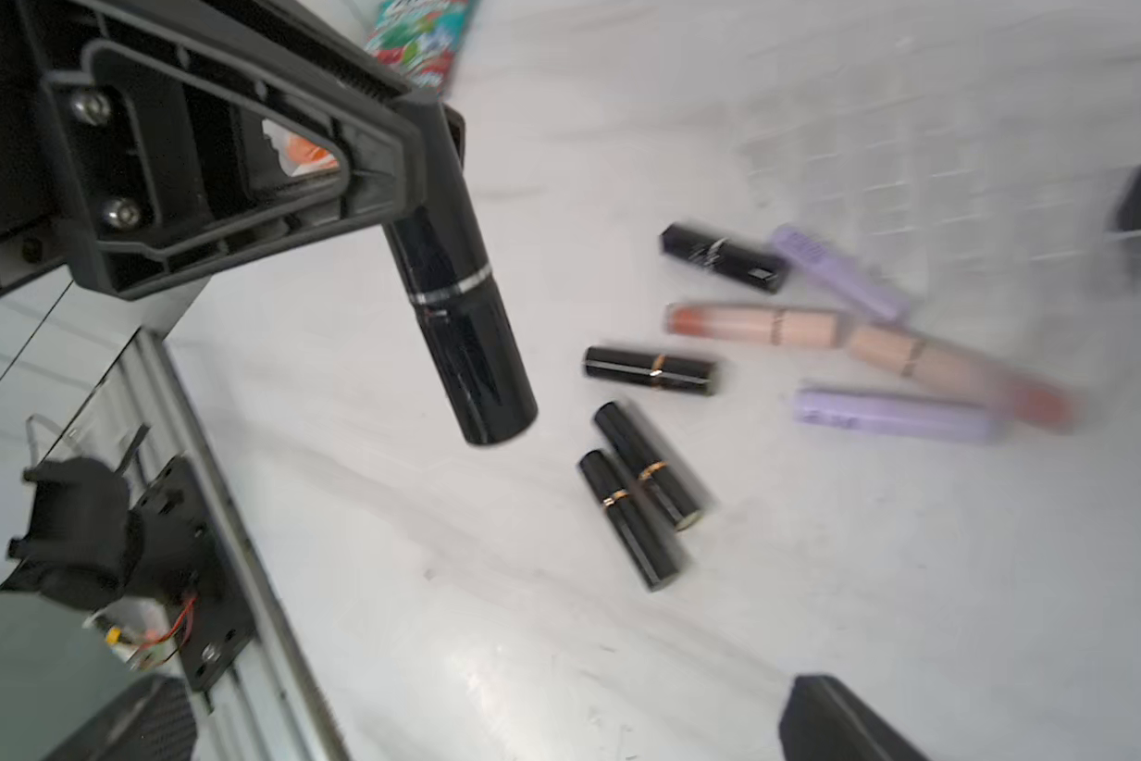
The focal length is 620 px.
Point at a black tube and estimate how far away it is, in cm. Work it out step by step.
Pixel: (433, 255)
Edges: (403, 284), (486, 258)
Span in pixels = √((486 − 403)² + (284 − 258)²) = 87 px
Actual span ≈ 2.0 cm
Depth = focal length × actual span / span in pixels = 620 × 2.0 / 87 = 14.3 cm
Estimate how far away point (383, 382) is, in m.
0.504
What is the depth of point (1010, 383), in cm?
28.5
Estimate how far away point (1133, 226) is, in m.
0.245
